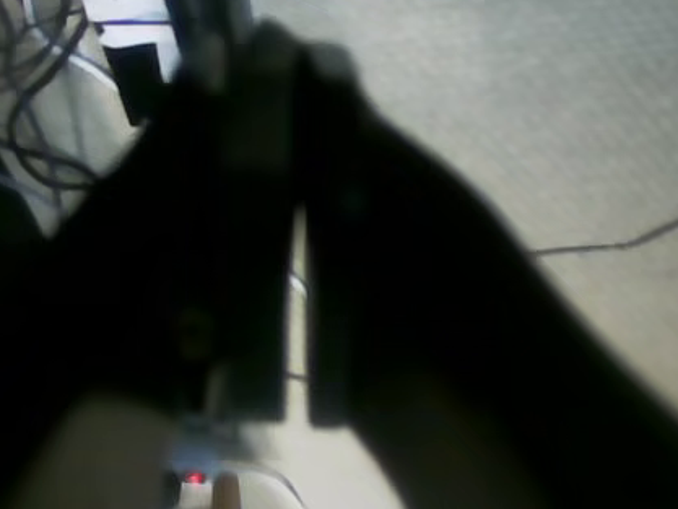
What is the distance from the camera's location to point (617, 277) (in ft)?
2.77

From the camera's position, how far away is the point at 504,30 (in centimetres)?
68.1

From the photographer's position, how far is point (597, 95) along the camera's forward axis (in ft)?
2.38

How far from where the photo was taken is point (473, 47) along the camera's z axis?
0.69m

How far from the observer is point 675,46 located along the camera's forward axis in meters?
0.70

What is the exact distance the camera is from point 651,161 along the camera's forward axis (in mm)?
771

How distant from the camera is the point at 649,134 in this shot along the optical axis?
2.469ft

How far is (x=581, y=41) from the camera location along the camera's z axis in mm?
692
